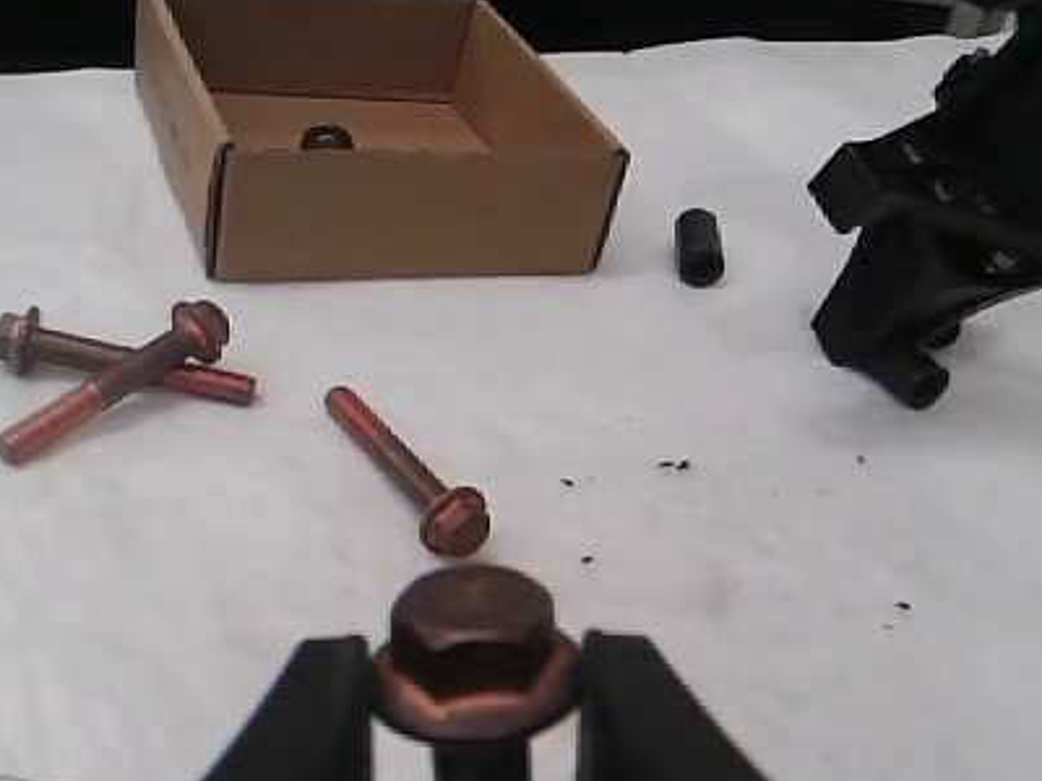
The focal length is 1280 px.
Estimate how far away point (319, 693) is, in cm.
10.2
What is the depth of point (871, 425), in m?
0.429
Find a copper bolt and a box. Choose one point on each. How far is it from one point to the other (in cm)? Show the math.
Copper bolt: at (451, 511), depth ≈ 32.9 cm
Box: at (483, 173), depth ≈ 43.5 cm
Difference in the image plane ≈ 10.4 cm
Depth difference = 43.5 − 32.9 = 10.6 cm
Straight-line distance = √(difference in the image plane² + depth difference²) = √(10.4² + 10.6²) = 14.8 cm
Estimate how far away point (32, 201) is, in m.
0.442
